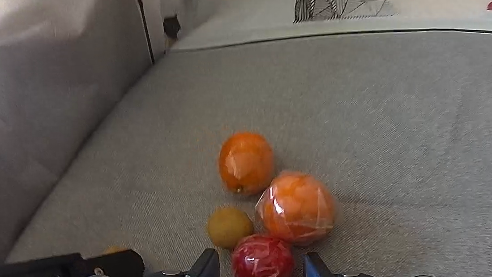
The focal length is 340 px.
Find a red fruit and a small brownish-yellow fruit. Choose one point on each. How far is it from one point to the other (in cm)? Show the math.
Red fruit: at (262, 266), depth ≈ 15.3 cm
Small brownish-yellow fruit: at (229, 227), depth ≈ 17.8 cm
Offset in the image plane ≈ 2.3 cm
Depth offset = 17.8 − 15.3 = 2.5 cm
Straight-line distance = √(offset in the image plane² + depth offset²) = √(2.3² + 2.5²) = 3.4 cm
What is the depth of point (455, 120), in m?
0.20
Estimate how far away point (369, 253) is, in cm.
16.8
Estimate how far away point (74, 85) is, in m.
0.26
